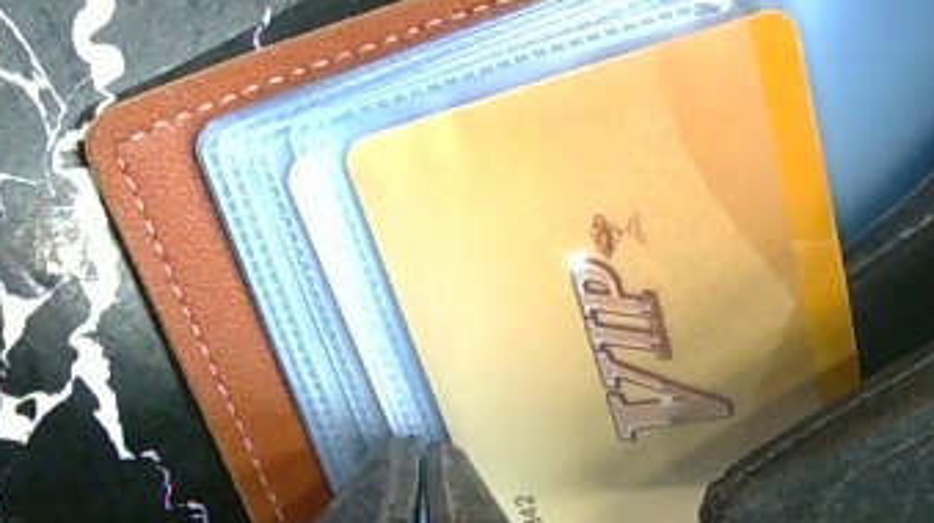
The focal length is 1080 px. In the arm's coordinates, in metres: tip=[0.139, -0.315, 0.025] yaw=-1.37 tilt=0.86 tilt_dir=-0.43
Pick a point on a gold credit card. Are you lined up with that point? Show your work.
Gold credit card: pixel (618, 328)
Where the gripper would land if it went straight down: (418, 468)
Offset right in the picture ≈ 0.017 m
Offset up in the picture ≈ 0.022 m
Picture right, in the arm's axes = (cos(yaw), sin(yaw)) = (cos(-1.37), sin(-1.37)) = (0.199, -0.980)
Picture up, in the arm's axes = (-sin(yaw), cos(yaw)) = (0.980, 0.199)
Move = offset right × picture right + offset up × picture up = 0.017 × (0.199, -0.980) + 0.022 × (0.980, 0.199) = (0.025, -0.012) m
Goal = tip + move = (0.139, -0.315) + (0.025, -0.012) = (0.164, -0.327) m
Distance to move = √(0.025² + (-0.012)²) = 0.028 m
Lined up (within 0.02 m)? 0.028 ≥ 0.02, so no
